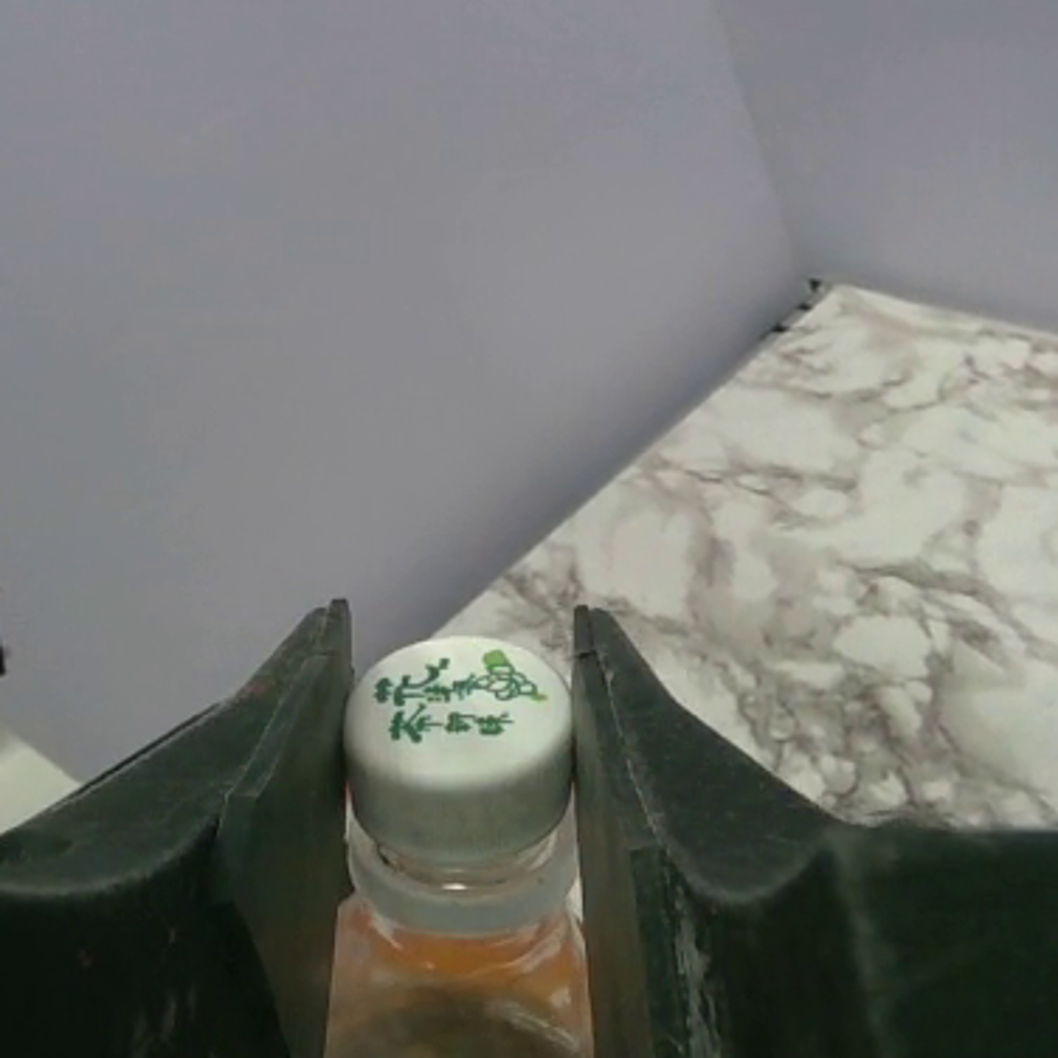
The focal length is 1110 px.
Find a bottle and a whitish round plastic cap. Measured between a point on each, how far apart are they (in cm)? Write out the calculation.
Bottle: at (460, 1031), depth ≈ 14.1 cm
Whitish round plastic cap: at (460, 735), depth ≈ 12.3 cm
Offset across the image ≈ 4.2 cm
Depth offset = 14.1 - 12.3 = 1.8 cm
Total distance = √(offset across the image² + depth offset²) = √(4.2² + 1.8²) = 4.6 cm
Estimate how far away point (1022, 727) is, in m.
0.55
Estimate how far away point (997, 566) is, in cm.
62.9
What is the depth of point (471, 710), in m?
0.13
